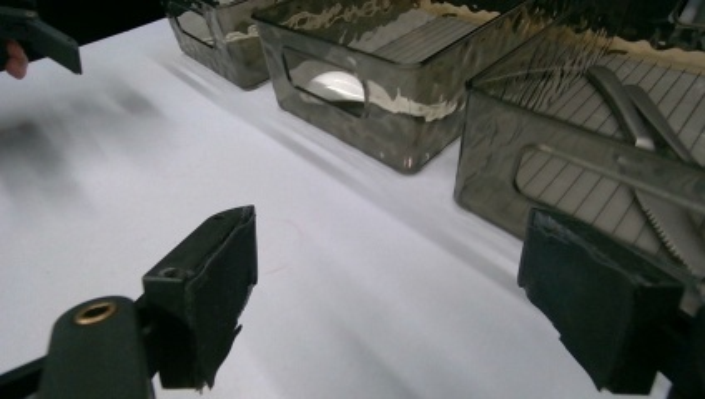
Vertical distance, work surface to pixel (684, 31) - 2cm
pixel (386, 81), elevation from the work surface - 6cm
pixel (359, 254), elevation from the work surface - 0cm
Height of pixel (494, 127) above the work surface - 6cm
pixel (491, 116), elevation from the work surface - 7cm
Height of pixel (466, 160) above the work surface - 3cm
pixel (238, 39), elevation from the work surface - 5cm
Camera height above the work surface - 17cm
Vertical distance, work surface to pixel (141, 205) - 0cm
